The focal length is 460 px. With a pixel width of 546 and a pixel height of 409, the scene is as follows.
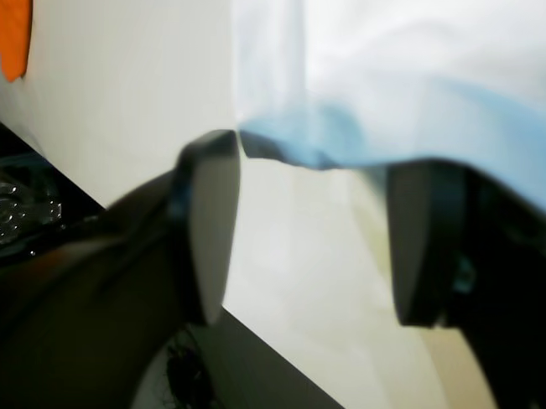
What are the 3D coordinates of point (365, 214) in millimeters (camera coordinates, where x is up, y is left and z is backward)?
(-3, -30, -146)

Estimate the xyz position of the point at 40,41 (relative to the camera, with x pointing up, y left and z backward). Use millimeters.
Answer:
(121, 169, -354)

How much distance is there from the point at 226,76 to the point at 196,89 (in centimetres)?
2.6

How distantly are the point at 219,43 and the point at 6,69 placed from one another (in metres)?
0.33

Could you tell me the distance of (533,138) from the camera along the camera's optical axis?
0.10m

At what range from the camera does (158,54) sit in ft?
0.72

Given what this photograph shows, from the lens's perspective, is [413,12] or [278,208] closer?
[413,12]

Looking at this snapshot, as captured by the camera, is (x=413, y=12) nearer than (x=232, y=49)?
Yes

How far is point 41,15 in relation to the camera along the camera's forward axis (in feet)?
1.10

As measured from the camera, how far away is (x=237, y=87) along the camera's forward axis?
17.7 cm

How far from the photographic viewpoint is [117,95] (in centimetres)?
27.4

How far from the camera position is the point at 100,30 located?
264 mm

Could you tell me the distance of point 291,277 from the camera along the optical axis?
193 millimetres

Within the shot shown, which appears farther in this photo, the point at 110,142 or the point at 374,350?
the point at 110,142

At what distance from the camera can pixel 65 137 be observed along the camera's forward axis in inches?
14.90

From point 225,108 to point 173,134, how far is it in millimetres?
54

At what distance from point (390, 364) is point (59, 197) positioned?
0.37m

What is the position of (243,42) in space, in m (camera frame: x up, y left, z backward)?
(0.059, 0.010, -0.166)

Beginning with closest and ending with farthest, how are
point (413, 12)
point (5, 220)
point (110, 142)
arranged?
point (413, 12), point (110, 142), point (5, 220)

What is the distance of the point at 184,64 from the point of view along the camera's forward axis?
20.5 centimetres

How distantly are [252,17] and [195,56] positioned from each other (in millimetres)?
45

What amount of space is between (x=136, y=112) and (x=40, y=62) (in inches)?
6.36

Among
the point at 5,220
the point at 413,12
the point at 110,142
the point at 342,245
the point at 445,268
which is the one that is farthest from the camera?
the point at 5,220
